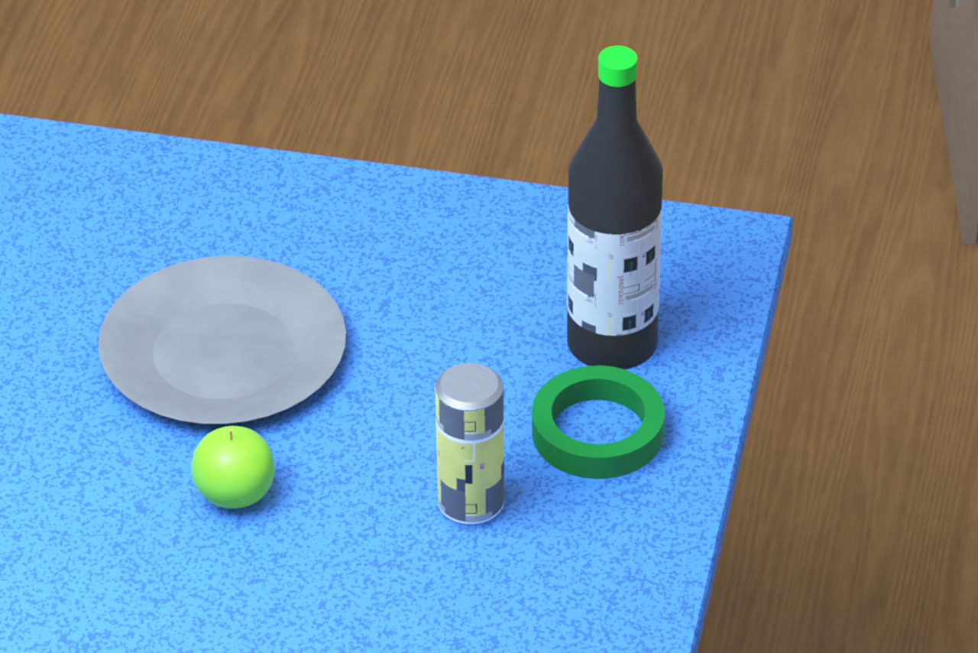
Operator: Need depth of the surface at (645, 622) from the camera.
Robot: 3.03 m
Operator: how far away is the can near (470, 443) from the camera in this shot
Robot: 3.04 m
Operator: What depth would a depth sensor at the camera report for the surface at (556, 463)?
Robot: 3.15 m
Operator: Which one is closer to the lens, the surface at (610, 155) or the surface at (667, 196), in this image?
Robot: The surface at (610, 155)
